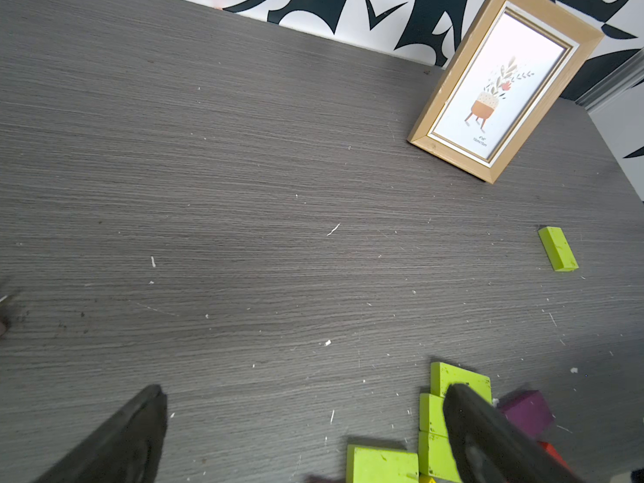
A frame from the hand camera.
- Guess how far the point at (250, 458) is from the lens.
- Around 22.1 centimeters.
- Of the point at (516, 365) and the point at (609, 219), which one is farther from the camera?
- My answer is the point at (609, 219).
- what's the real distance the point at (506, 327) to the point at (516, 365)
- Roughly 3.9 centimeters in a straight line.
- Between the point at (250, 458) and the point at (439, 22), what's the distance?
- Best guess: 63.4 centimeters.
